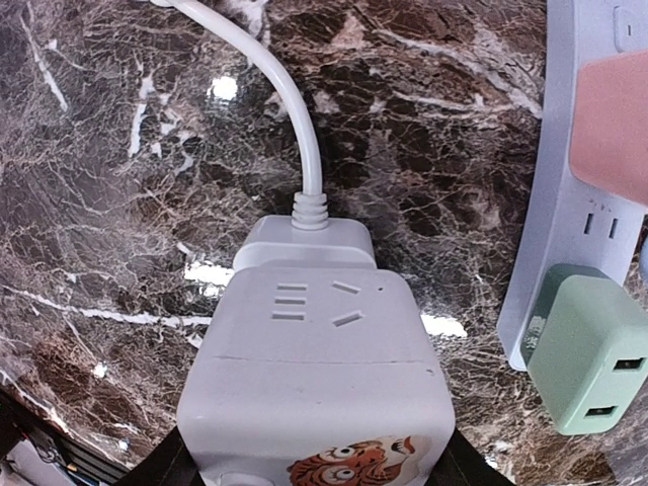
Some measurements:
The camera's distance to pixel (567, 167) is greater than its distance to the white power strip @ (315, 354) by 0.022 meters.
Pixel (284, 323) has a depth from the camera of 0.078 meters.
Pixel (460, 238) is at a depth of 0.134 meters.
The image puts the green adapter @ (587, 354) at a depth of 0.070 meters.
